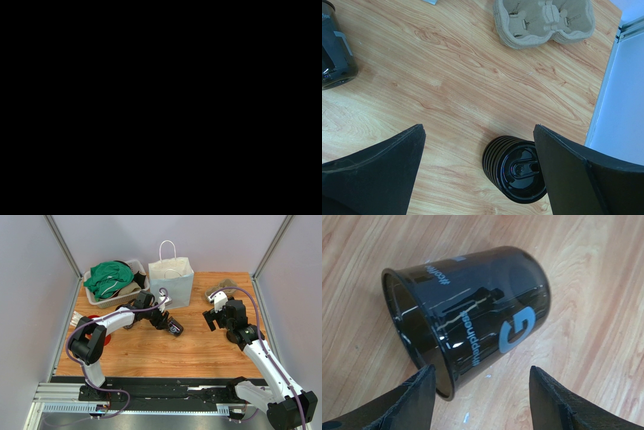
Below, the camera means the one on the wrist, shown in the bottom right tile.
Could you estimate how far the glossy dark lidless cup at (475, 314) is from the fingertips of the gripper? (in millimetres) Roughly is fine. roughly 33 millimeters
